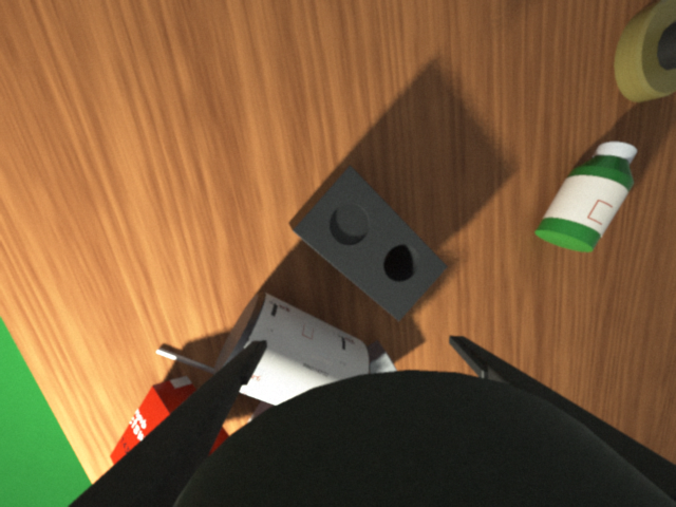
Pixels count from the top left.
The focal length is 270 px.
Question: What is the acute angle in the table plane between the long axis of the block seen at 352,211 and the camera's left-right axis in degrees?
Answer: 43°

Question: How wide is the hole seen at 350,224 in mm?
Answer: 31 millimeters

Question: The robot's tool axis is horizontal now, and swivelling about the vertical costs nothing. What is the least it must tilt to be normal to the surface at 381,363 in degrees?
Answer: 89°

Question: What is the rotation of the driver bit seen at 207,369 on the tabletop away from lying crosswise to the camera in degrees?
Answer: 34°

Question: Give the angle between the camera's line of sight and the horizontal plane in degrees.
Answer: 72°

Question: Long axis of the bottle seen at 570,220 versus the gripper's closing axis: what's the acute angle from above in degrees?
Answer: 61°

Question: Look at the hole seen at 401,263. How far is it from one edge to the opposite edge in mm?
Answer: 31 millimeters

